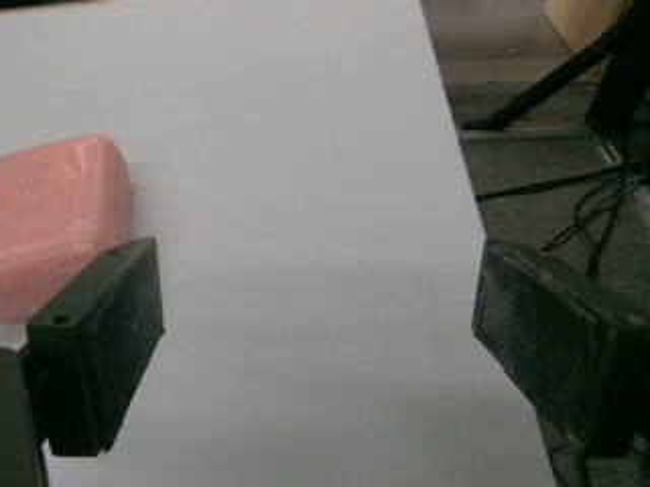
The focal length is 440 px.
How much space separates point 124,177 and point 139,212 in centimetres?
1.6

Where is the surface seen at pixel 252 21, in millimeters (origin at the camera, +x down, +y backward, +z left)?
(-164, -321, 54)

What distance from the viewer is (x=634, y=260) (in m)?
0.936

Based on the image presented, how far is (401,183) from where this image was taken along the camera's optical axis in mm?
184

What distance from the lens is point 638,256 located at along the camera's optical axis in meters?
0.943

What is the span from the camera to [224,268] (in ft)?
0.521

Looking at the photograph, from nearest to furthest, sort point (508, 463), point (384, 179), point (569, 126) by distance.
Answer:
point (508, 463), point (384, 179), point (569, 126)

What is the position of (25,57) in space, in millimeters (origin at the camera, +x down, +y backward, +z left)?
(-144, -318, 231)

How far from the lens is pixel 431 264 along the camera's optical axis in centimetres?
15.5

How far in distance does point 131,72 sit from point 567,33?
1.401 metres

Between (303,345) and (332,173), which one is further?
(332,173)

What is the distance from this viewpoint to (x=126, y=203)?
173 millimetres

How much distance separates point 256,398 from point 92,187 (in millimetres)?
96

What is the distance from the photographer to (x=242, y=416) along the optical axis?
0.400ft

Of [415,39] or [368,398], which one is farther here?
[415,39]

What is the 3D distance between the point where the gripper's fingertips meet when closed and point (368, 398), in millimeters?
41

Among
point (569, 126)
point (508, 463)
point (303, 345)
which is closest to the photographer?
point (508, 463)

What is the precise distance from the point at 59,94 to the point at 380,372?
0.266m

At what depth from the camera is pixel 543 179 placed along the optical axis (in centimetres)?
107.6

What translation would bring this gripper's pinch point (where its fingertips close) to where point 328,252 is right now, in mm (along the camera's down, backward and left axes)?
(-3, -49, -3)

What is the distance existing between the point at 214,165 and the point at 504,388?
0.484 feet

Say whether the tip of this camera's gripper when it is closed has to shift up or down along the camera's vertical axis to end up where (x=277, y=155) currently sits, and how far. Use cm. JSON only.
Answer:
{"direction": "up", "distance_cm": 4.7}

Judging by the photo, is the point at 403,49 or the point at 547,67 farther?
the point at 547,67

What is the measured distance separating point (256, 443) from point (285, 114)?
163 millimetres

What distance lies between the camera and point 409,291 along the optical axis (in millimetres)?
148

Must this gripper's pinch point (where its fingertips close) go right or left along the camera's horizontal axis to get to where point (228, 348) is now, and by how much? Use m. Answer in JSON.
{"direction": "left", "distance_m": 0.029}

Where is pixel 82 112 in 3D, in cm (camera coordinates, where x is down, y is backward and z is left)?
(-7.7, -24.7, 14.3)
